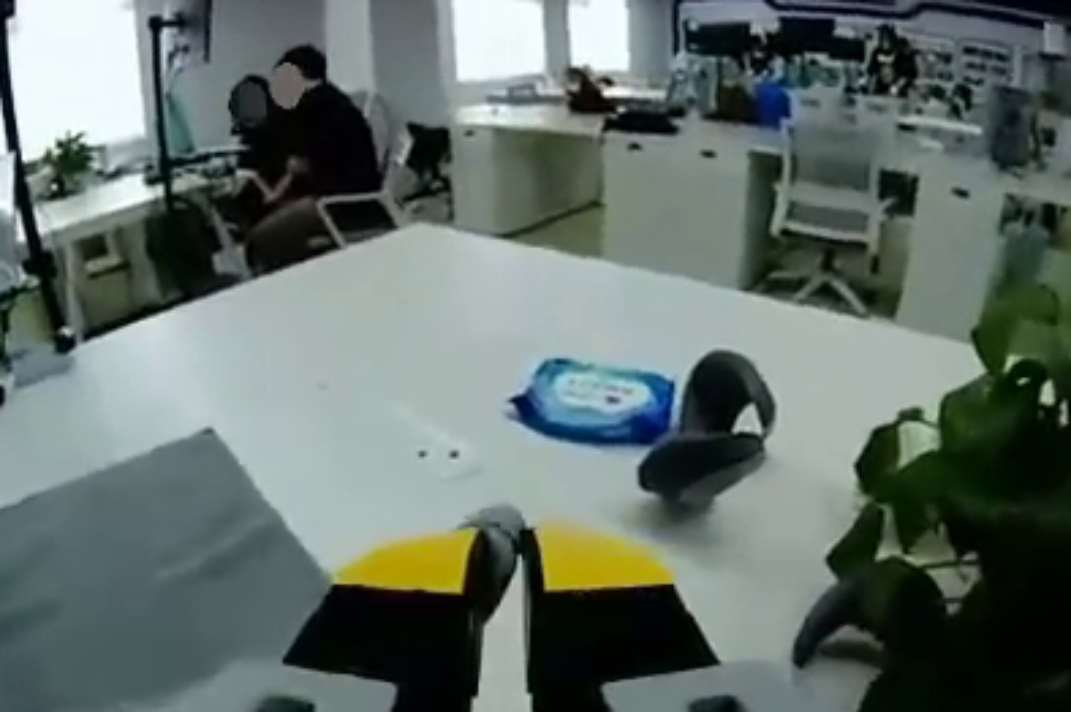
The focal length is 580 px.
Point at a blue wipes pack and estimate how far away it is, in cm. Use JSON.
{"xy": [580, 400], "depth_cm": 62.6}
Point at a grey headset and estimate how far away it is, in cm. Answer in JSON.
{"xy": [702, 455], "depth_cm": 42.5}
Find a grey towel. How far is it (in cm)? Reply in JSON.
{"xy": [145, 574], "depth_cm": 40.7}
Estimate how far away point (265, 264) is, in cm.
223.6
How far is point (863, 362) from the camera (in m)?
0.662
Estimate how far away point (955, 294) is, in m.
1.857
